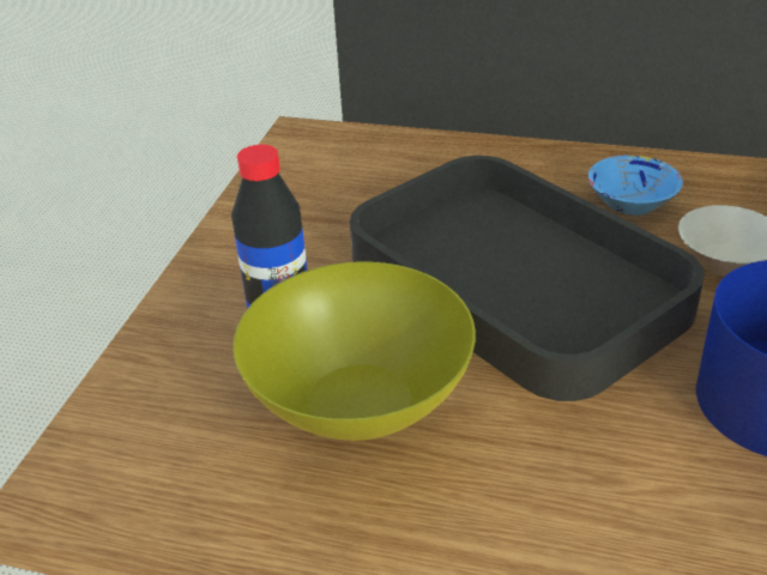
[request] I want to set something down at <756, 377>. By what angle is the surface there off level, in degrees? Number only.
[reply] 90
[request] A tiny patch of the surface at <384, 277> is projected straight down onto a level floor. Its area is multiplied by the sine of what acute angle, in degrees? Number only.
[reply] 20
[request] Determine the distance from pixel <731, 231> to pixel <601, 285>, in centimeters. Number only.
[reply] 14.4
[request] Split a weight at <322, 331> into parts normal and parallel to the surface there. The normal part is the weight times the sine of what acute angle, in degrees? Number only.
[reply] 40
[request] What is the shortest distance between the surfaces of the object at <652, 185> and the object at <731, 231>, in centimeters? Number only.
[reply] 3.1
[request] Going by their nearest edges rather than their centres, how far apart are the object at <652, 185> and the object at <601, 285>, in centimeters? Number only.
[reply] 3.7
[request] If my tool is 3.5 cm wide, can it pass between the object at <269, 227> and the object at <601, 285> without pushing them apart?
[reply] yes
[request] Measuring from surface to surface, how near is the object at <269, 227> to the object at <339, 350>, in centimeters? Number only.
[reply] 0.8
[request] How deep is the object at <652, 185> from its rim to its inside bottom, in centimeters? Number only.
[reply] 2.4
